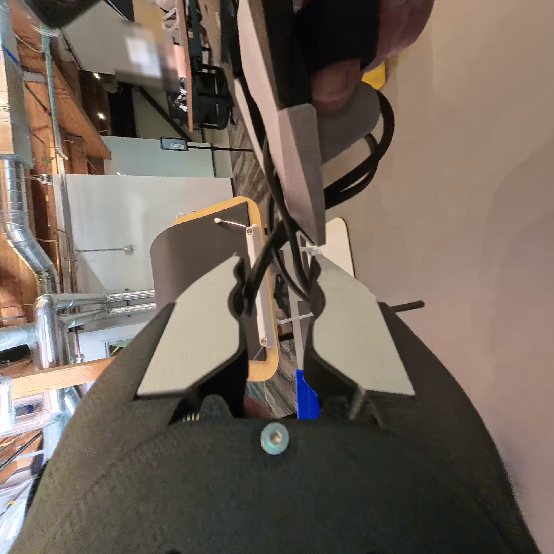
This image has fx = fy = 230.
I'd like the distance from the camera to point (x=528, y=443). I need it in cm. Maybe 21.4 centimetres.
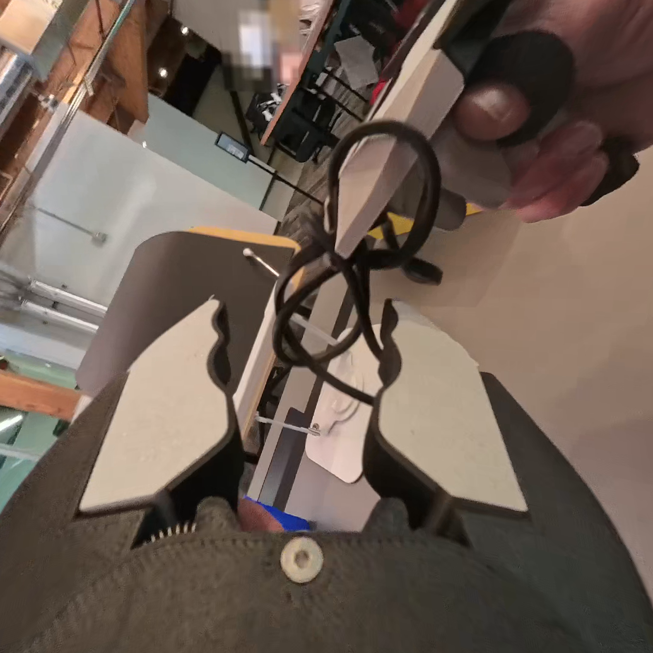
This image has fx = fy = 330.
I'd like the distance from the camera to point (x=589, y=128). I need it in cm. Maybe 14.0 centimetres.
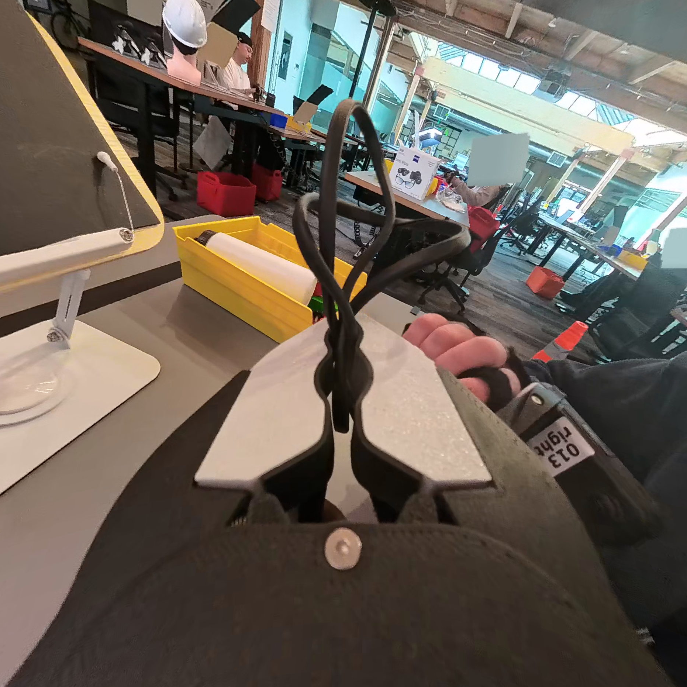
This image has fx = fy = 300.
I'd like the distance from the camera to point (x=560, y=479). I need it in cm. Maybe 21.9 centimetres.
